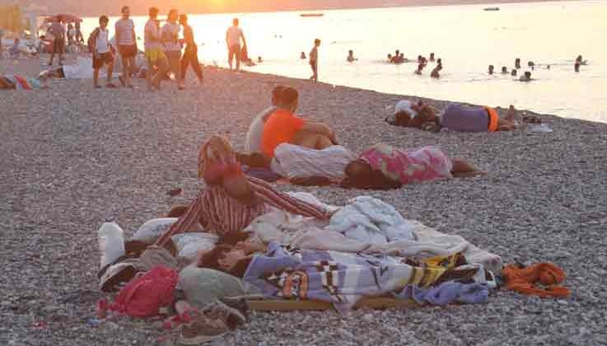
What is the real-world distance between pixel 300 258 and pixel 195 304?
2.50 feet

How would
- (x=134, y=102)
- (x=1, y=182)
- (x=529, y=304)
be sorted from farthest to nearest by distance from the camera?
(x=134, y=102), (x=1, y=182), (x=529, y=304)

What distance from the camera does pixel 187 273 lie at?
4.94 metres

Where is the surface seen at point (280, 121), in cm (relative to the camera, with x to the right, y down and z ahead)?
(-26, -57, 877)

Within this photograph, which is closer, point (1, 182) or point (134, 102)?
point (1, 182)

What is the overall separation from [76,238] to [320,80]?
1096 inches

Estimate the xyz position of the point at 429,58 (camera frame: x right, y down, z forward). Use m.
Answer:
(7.25, -6.61, 45.19)

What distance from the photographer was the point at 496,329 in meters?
4.63

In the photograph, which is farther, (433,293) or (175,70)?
(175,70)

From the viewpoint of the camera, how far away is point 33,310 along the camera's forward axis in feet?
16.4

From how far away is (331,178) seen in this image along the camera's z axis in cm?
858

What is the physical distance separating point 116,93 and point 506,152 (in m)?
10.1

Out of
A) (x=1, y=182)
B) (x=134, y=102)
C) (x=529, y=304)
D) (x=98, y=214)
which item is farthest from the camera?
(x=134, y=102)

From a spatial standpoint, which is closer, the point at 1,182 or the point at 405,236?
the point at 405,236

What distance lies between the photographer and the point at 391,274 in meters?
5.00

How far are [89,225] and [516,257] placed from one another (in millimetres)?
3785

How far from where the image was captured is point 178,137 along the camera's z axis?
12.1m

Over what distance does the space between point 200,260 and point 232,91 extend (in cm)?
1435

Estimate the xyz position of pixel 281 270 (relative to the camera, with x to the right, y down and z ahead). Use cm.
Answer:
(-14, 62, 502)

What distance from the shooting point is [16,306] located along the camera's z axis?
507 cm

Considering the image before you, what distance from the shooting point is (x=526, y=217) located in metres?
7.23

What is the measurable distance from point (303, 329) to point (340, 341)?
0.87ft

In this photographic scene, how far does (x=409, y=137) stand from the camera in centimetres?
1188
